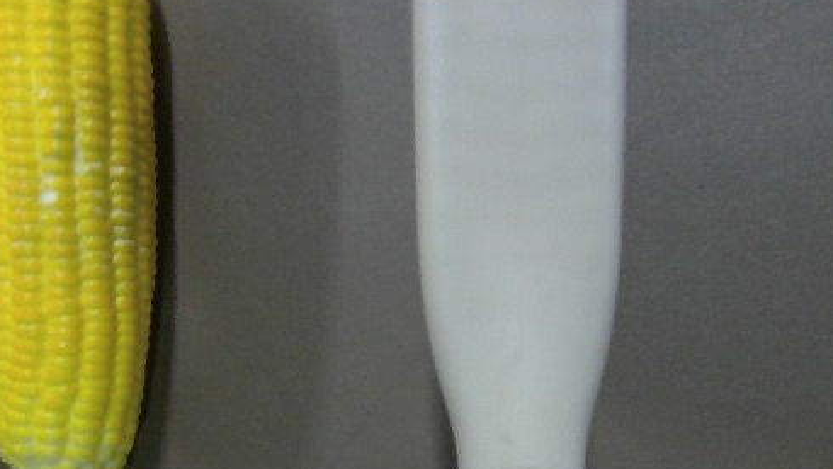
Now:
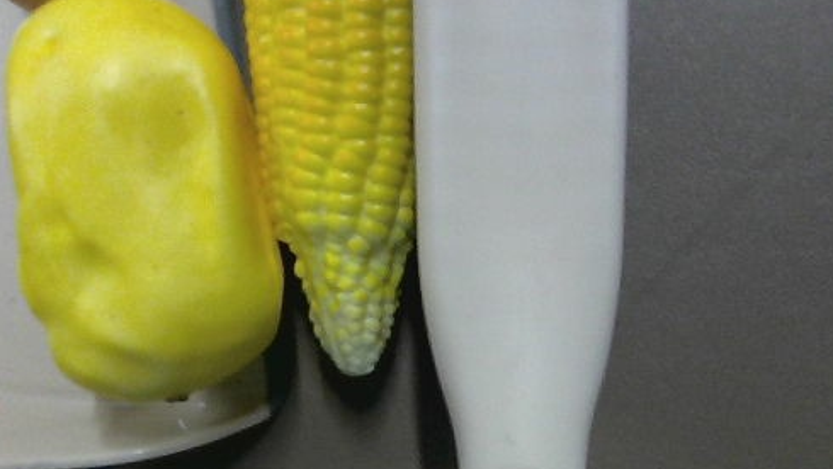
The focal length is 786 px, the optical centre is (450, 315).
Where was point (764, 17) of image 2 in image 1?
[406, 255]
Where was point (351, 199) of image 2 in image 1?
[56, 432]
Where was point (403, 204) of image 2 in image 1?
[109, 430]
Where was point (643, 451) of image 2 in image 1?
out of view
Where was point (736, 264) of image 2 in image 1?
[401, 458]
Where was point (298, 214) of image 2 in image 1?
[13, 445]
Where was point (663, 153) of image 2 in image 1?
[338, 367]
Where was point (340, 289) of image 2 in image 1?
out of view
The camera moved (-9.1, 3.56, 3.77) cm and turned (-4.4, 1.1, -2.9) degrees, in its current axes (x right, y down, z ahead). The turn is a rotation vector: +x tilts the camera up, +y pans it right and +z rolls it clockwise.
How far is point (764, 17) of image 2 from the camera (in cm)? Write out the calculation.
In image 1: (406, 255)
Lens distortion: small
With the camera's turn undone = (406, 255) rotated by (4.4, -1.1, 2.9) degrees = (395, 191)
Shift in x = 395 - 764 = -369 px
Pixels from centre = 395 - 450 = -55 px
Depth = (focal length · move right - pixels from centre · move ahead) / shift = (786 · (-9.1) - (-55) · 3.77) / (-369) = (-7152.6 - (-207.35)) / (-369) = -6945.25 / (-369) = 18.8 cm
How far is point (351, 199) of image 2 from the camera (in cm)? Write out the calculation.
In image 1: (56, 432)
Lens distortion: small
With the camera's turn undone = (56, 432) rotated by (4.4, -1.1, 2.9) degrees = (36, 351)
Shift in x = 36 - 351 = -315 px
Pixels from centre = 36 - 450 = -414 px
Depth = (focal length · move right - pixels from centre · move ahead) / shift = (786 · (-9.1) - (-414) · 3.77) / (-315) = (-7152.6 - (-1560.78)) / (-315) = -5591.82 / (-315) = 17.8 cm
